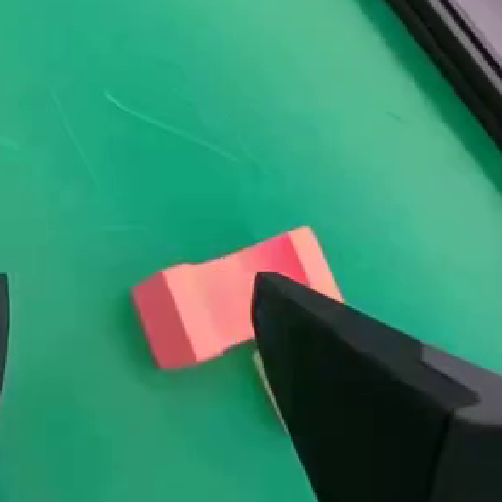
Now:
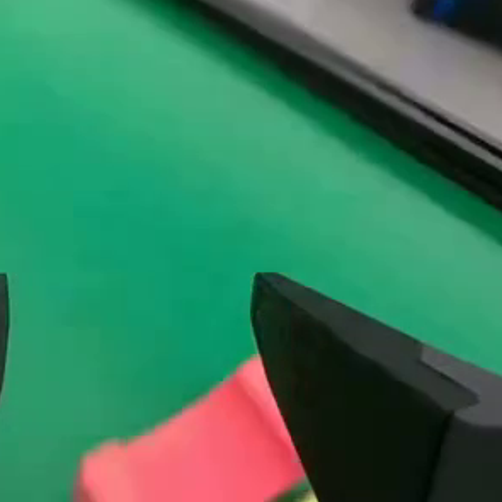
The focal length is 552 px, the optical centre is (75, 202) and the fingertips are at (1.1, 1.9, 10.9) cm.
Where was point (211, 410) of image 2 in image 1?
[264, 255]
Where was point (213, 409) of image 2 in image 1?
[266, 254]
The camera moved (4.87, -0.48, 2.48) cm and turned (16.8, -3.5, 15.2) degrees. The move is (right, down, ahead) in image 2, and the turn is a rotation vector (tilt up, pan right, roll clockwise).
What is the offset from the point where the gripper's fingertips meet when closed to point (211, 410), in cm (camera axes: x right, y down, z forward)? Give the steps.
Same point in image 1: (264, 255)
Lens distortion: small
Without the rotation = (264, 255) rotated by (-16.8, 3.5, -15.2) degrees = (346, 367)
Parallax in x = 346 - 211 = 135 px
Pixels from centre = 346 - 75 = 271 px
Depth = (focal length · move right - pixels from centre · move ahead) / parallax = (552 · 4.87 - 271 · 2.48) / 135 = (2688.24 - 672.08) / 135 = 2016.16 / 135 = 14.9 cm
Right of the camera = (x - centre x) · depth / focal length = (211 - 75) · 14.9 / 552 = 3.7 cm
Down from the camera = (y - centre y) · depth / focal length = (410 - 202) · 14.9 / 552 = 5.6 cm
Offset = (right, down, depth) - fingertips = (3.7, 5.6, 14.9) - (1.1, 1.9, 10.9) = (2.6, 3.7, 4.0) cm
Would the fingertips close on that exact spot? no
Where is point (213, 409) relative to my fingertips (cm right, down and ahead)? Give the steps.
Same point in image 1: (266, 254)
Lens distortion: small
Without the rotation = (266, 254) rotated by (-16.8, 3.5, -15.2) degrees = (348, 365)
Parallax in x = 348 - 213 = 135 px
Pixels from centre = 348 - 75 = 273 px
Depth = (focal length · move right - pixels from centre · move ahead) / parallax = (552 · 4.87 - 273 · 2.48) / 135 = (2688.24 - 677.04) / 135 = 2011.2 / 135 = 14.9 cm
Right of the camera = (x - centre x) · depth / focal length = (213 - 75) · 14.9 / 552 = 3.7 cm
Down from the camera = (y - centre y) · depth / focal length = (409 - 202) · 14.9 / 552 = 5.6 cm
Offset = (right, down, depth) - fingertips = (3.7, 5.6, 14.9) - (1.1, 1.9, 10.9) = (2.6, 3.7, 4.0) cm
Would the fingertips close on that exact spot? no
